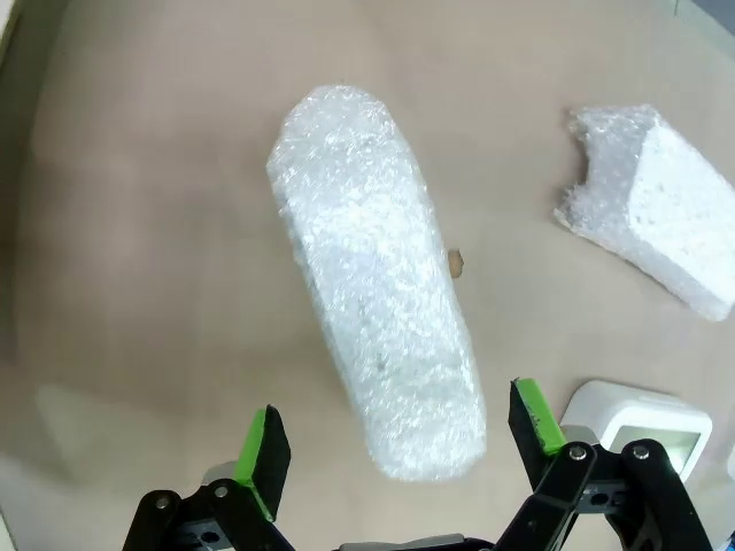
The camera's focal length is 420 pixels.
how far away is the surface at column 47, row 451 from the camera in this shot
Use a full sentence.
The distance from the camera to the surface at column 47, row 451 is 8.9 in.
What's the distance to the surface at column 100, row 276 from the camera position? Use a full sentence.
From the viewpoint of this photo, the surface at column 100, row 276 is 8.4 in away.
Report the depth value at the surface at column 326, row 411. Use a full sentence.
The z-distance from the camera to the surface at column 326, row 411 is 9.5 in.
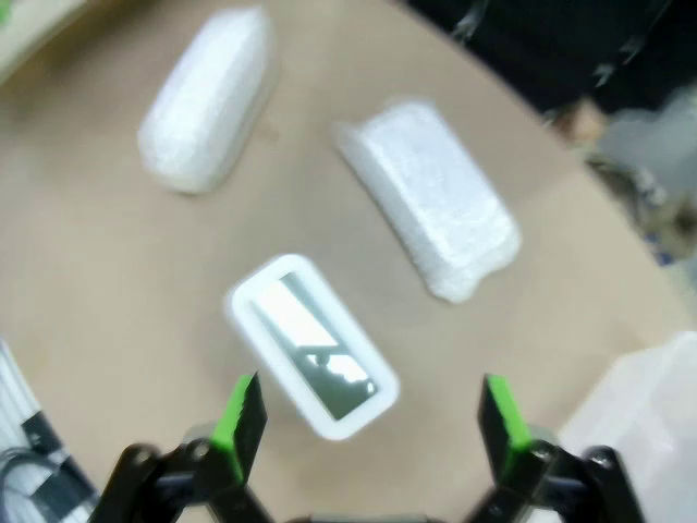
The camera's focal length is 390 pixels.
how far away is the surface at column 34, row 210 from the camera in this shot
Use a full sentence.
The distance from the camera to the surface at column 34, row 210 is 12.8 in.
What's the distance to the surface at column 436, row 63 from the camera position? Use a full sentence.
From the viewpoint of this photo, the surface at column 436, row 63 is 15.4 in away.
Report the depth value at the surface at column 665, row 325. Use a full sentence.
The z-distance from the camera to the surface at column 665, row 325 is 14.0 in.
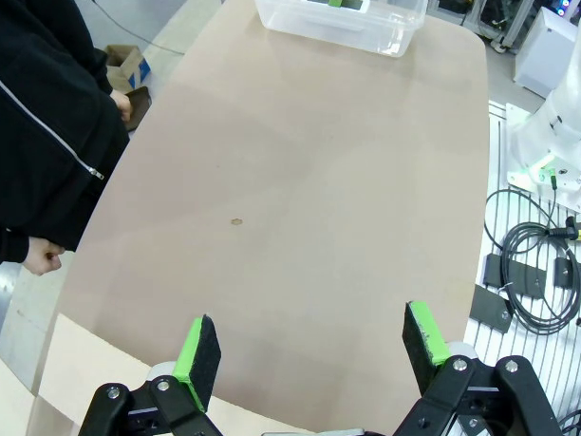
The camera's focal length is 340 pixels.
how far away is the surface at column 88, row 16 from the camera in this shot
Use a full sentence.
The distance from the camera to the surface at column 88, row 16 is 57.9 in.
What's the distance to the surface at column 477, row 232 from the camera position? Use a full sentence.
From the viewpoint of this photo, the surface at column 477, row 232 is 18.4 in away.
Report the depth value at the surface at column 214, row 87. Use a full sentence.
The z-distance from the camera to the surface at column 214, row 87 is 22.8 in.
